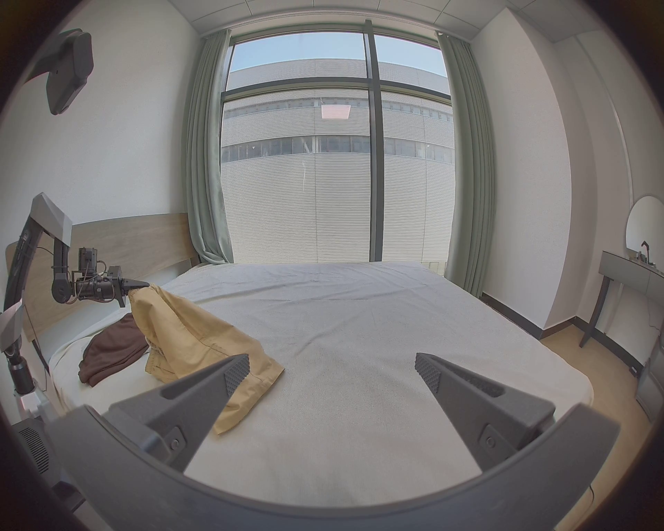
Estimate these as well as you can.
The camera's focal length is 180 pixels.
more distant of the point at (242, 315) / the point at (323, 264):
point at (323, 264)
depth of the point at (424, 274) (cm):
111.3
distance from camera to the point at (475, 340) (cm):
46.8
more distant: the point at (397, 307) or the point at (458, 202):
point at (458, 202)
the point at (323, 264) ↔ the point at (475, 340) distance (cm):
111.2
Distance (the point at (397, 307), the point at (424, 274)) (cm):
52.6
